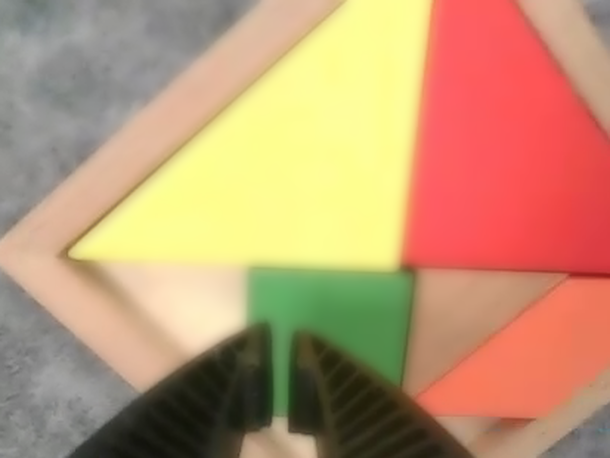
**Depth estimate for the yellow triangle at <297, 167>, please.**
That's 13.4 cm.

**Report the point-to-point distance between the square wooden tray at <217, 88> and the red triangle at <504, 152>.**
About 5.9 cm.

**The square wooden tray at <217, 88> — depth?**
Maybe 13.0 cm.

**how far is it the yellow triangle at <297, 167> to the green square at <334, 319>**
~3.4 cm

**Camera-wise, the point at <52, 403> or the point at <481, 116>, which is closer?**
The point at <481, 116> is closer.

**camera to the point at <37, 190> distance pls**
Maybe 14.2 cm.

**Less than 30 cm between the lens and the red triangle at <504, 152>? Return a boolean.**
True

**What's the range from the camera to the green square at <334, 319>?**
14.3 cm from the camera.

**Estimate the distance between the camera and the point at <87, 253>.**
13.6 cm from the camera.

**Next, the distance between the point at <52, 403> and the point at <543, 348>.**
They're about 11.3 cm apart.

